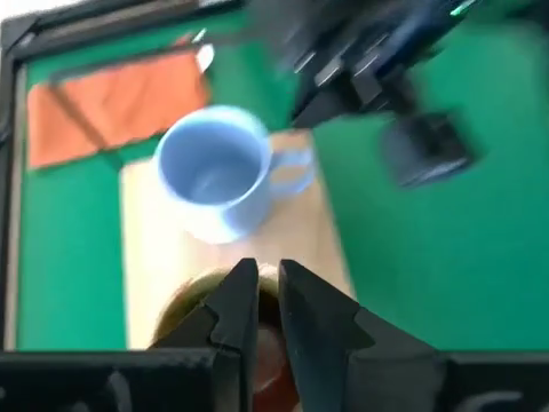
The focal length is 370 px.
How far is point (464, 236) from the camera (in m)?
0.362
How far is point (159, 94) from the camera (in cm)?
46.7
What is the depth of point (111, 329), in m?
0.376
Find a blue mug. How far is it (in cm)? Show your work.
Position in the image: (216, 160)
Endpoints: (186, 115), (268, 213)
Span in the image = √((268 - 186)² + (213 - 115)²) = 128 px
Real span ≈ 10.7 cm
Depth = focal length × real span / span in the image = 370 × 10.7 / 128 = 30.9 cm
